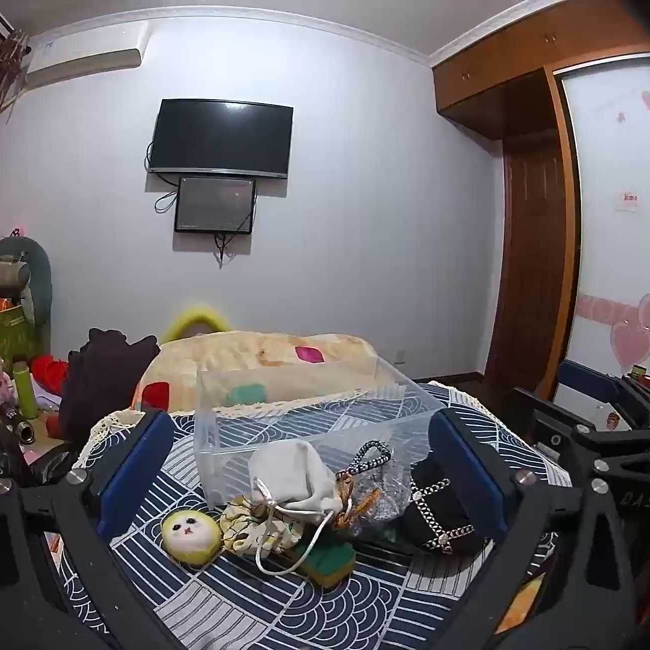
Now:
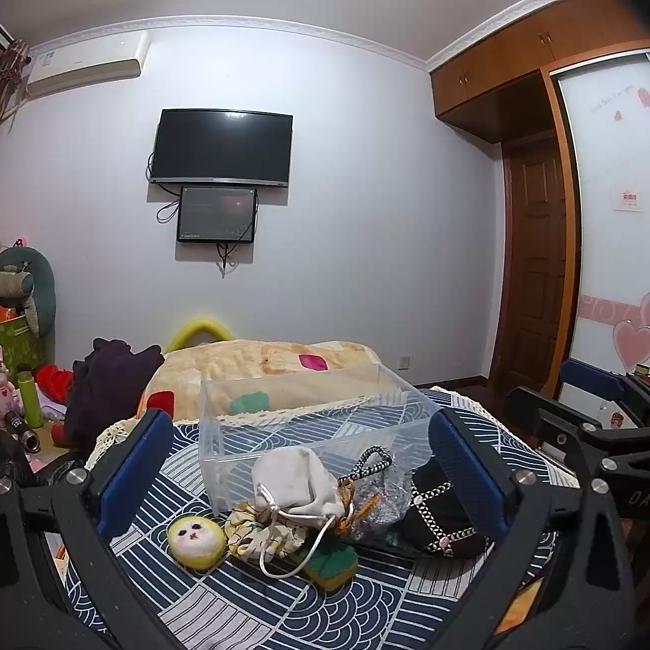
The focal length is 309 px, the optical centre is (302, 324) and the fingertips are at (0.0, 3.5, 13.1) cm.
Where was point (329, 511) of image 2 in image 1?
[327, 506]
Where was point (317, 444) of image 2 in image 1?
[314, 437]
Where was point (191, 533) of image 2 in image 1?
[185, 528]
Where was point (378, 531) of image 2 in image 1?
[377, 527]
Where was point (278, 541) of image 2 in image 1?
[274, 536]
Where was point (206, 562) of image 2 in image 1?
[200, 557]
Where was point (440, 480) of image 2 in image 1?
[439, 476]
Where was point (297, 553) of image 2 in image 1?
[294, 549]
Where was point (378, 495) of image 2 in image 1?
[377, 490]
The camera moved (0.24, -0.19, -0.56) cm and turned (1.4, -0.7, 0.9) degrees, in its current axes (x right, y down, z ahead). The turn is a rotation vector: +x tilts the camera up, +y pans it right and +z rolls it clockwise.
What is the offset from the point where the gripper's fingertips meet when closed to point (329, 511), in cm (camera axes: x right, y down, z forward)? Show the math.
Same point in image 1: (327, 506)
Lens distortion: too large to triangulate
Estimated depth: about 18.9 cm
Right of the camera: about 1.9 cm
Down from the camera: about 13.2 cm
Offset = (right, down, depth) - fingertips = (1.9, 13.2, 18.9) - (0.0, 3.5, 13.1) = (1.9, 9.7, 5.8) cm
Would closing now pinch that exact spot? no
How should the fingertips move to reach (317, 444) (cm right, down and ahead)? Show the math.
Same point in image 1: (314, 437)
Lens distortion: small
Without the rotation = (314, 437) rotated by (-1.4, 0.7, -0.9) degrees = (320, 445)
Parallax in x = 320 - 317 = 3 px, too small to triangulate
Estimated depth: about 26.0 cm
Right of the camera: about 1.3 cm
Down from the camera: about 10.6 cm
Offset = (right, down, depth) - fingertips = (1.3, 10.6, 26.0) - (0.0, 3.5, 13.1) = (1.3, 7.1, 12.9) cm
Would closing now pinch that exact spot? no
